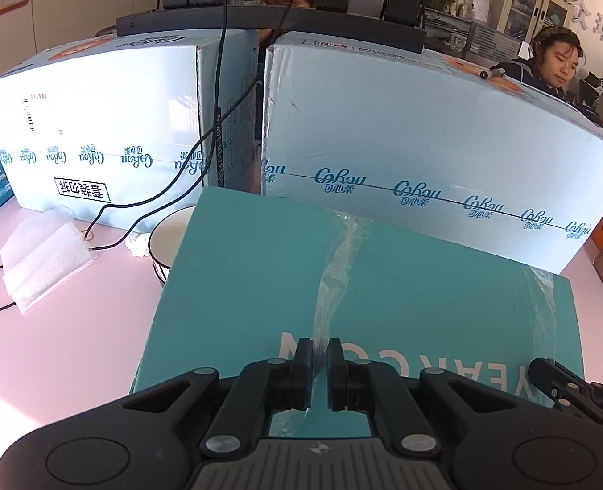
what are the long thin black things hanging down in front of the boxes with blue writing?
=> cables
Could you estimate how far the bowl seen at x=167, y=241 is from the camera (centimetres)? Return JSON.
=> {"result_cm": 35}
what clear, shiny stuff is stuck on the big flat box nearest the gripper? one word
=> tape
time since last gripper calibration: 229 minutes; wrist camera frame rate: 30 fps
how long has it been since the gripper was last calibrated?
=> 229 minutes
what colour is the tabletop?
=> the tabletop is pale pink.
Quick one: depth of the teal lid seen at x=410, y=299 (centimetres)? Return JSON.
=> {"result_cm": 18}
